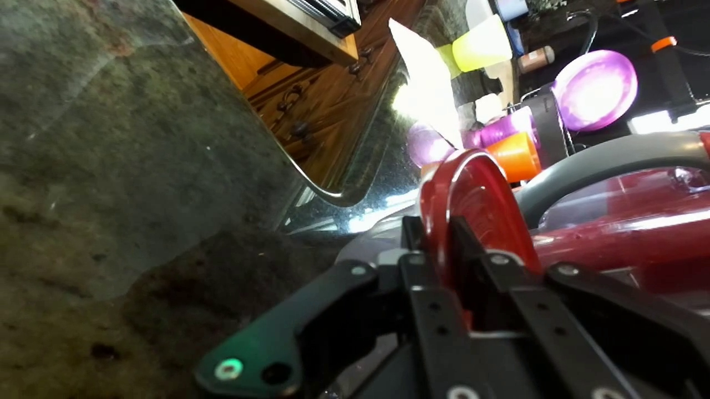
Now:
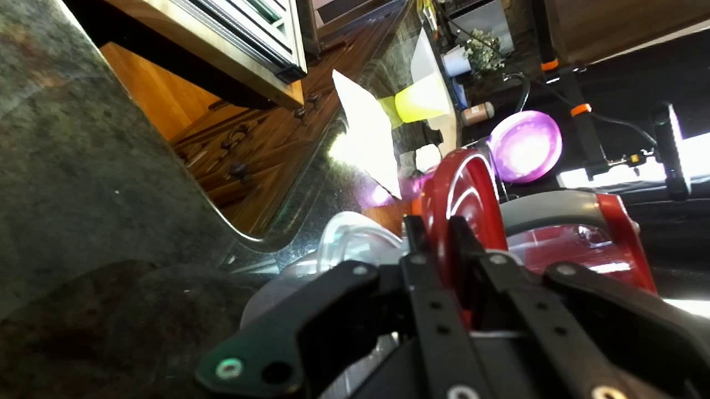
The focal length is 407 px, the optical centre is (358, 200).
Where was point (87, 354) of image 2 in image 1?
[200, 302]
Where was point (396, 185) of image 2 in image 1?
[459, 137]
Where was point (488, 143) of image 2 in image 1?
[552, 89]
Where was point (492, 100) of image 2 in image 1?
[553, 43]
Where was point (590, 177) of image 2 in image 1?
[674, 119]
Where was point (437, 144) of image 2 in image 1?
[497, 93]
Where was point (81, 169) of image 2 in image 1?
[176, 126]
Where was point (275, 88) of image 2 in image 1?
[330, 43]
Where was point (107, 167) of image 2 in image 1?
[198, 123]
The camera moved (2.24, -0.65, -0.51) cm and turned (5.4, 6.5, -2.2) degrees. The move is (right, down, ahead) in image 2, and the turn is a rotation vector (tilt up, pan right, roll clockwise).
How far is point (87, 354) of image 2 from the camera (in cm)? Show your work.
Match in image 1: (200, 302)
Lens distortion: small
Without the rotation = (200, 302) rotated by (-5.4, -6.5, 2.2) degrees = (134, 343)
Shift in x = 134 − 87 = 47 px
Pixels from centre = 134 − 358 = -224 px
Depth = (focal length × move right − pixels from centre × move ahead) / shift = (407 × 2.24 − (-224) × (-0.51)) / 47 = (911.68 − 114.24) / 47 = 797.44 / 47 = 17.0 cm
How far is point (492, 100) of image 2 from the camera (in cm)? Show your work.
Match in image 1: (553, 43)
Lens distortion: small
Without the rotation = (553, 43) rotated by (-5.4, -6.5, 2.2) degrees = (499, 98)
Shift in x = 499 − 492 = 7 px, too small to triangulate
Estimated depth ≈ 165.9 cm
